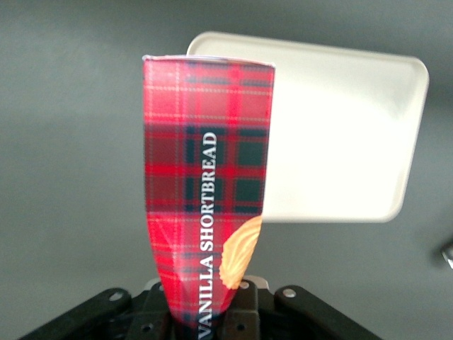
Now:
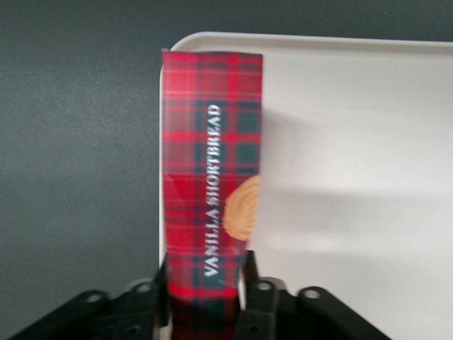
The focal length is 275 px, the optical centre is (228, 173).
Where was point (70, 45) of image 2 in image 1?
[132, 33]
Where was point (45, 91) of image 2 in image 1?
[118, 59]
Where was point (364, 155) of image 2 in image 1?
[289, 106]
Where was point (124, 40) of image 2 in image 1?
[163, 32]
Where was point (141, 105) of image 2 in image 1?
hidden
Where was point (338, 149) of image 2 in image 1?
[276, 102]
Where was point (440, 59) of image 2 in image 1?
[332, 56]
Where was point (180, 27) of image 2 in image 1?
[195, 27]
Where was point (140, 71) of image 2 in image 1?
[171, 51]
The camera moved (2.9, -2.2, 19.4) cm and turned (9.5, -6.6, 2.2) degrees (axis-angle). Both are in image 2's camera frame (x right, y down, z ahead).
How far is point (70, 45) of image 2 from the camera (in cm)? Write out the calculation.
In image 1: (132, 33)
Lens distortion: small
With the camera's turn undone = (132, 33) rotated by (-9.5, 6.6, -2.2) degrees = (167, 93)
Parallax in x = 167 - 70 = 97 px
Pixels from centre = 167 - 228 = -61 px
Depth = (focal length · move right - pixels from centre · move ahead) / parallax = (275 · 2.9 - (-61) · 19.4) / 97 = (797.5 - (-1183.4)) / 97 = 1980.9 / 97 = 20.4 cm
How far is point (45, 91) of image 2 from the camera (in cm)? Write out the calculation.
In image 1: (118, 59)
Lens distortion: small
With the camera's turn undone = (118, 59) rotated by (-9.5, 6.6, -2.2) degrees = (155, 116)
Parallax in x = 155 - 45 = 110 px
Pixels from centre = 155 - 228 = -73 px
Depth = (focal length · move right - pixels from centre · move ahead) / parallax = (275 · 2.9 - (-73) · 19.4) / 110 = (797.5 - (-1416.2)) / 110 = 2213.7 / 110 = 20.1 cm
